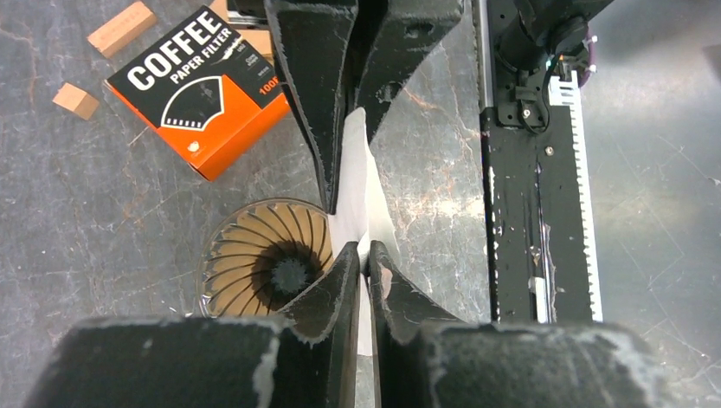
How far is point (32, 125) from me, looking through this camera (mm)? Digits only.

419

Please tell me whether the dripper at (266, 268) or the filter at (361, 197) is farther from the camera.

dripper

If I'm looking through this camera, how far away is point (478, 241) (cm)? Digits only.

43.4

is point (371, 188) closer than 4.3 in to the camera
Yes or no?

No.

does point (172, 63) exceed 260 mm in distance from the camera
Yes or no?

Yes.

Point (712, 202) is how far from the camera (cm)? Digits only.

46.3

